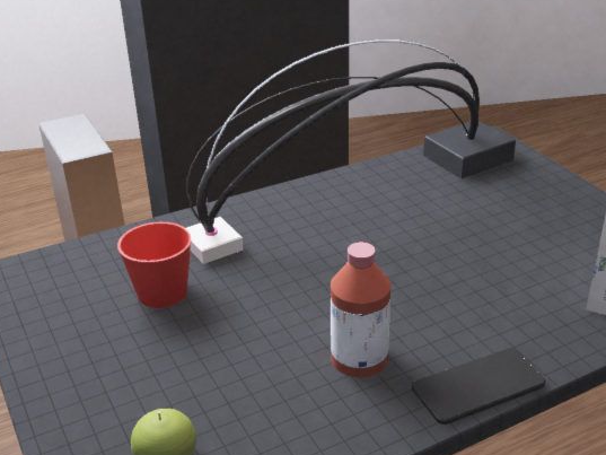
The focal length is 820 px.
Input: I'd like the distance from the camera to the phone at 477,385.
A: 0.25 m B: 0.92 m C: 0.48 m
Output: B
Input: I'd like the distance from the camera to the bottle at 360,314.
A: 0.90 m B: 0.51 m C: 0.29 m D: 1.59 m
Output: A
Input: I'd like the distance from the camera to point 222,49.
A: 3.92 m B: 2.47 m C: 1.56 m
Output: B
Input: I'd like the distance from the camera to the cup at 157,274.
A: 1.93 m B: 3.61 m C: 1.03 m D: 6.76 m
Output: C
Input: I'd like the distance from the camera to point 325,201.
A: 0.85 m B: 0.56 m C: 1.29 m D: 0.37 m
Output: C
